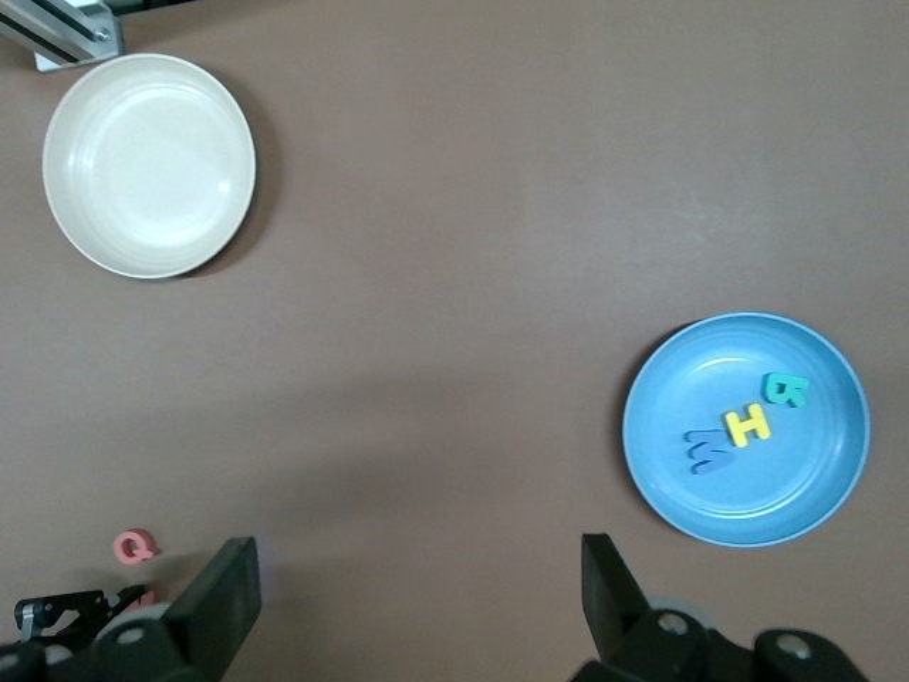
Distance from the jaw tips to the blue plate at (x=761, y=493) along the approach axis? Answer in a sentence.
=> The fingertips would draw even with the blue plate at (x=761, y=493) after a forward move of 29.6cm.
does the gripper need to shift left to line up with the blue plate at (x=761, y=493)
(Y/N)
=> N
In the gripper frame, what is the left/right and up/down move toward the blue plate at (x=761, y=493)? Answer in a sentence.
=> It's 27.8cm to the right and 10.6cm down in the gripper's frame.
